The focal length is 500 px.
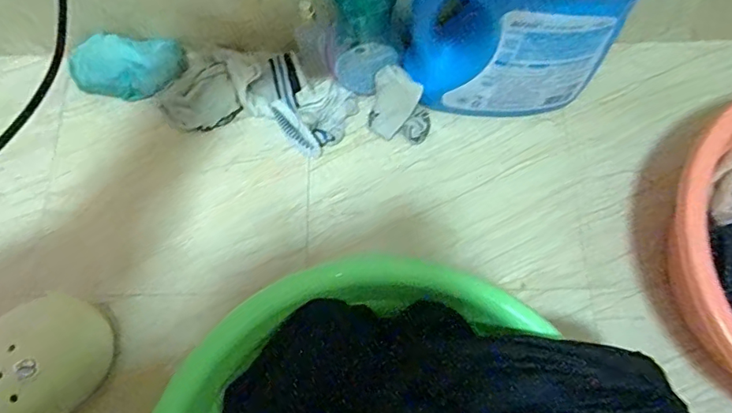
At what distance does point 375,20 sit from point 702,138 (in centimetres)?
31.9

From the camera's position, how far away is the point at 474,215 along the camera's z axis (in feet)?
1.806

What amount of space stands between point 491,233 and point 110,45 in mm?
472

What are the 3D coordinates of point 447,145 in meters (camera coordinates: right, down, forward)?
(0.093, -0.070, 0.576)

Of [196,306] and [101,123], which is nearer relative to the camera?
[196,306]

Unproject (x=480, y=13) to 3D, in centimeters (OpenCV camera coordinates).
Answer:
(10.3, -17.4, 45.2)

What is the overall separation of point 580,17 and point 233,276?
0.415 metres

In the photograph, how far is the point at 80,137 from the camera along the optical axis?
0.583 meters

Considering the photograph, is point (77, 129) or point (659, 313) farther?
point (77, 129)

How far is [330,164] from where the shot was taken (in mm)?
572

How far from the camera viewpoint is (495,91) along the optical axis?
527 mm

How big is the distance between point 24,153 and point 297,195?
32.2cm

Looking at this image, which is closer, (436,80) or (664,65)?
(436,80)

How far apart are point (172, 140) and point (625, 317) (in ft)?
1.741

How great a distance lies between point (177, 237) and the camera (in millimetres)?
551

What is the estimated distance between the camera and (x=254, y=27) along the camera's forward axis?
56.6 centimetres

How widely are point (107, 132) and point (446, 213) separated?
1.328 ft

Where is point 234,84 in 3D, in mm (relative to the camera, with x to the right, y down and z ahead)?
(-151, -140, 571)

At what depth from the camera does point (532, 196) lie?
21.79 inches

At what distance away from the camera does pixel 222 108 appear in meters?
0.574

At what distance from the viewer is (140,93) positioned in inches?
22.59
